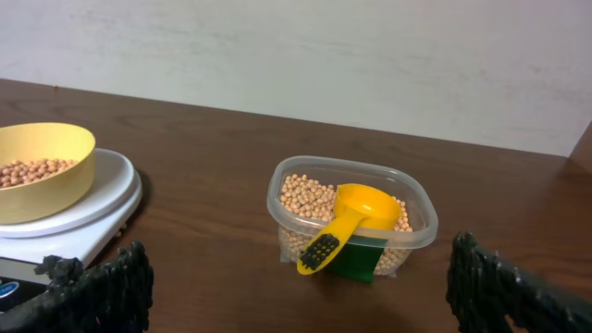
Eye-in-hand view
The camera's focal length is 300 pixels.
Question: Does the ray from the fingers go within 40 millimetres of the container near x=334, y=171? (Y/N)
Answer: N

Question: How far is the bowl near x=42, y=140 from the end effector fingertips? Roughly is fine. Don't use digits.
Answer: three hundred fifty-two millimetres

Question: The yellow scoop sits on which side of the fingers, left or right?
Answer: right

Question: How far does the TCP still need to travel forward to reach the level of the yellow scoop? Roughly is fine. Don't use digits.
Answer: one hundred eighty-nine millimetres

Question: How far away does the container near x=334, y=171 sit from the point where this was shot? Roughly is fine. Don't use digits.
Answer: three hundred forty-five millimetres

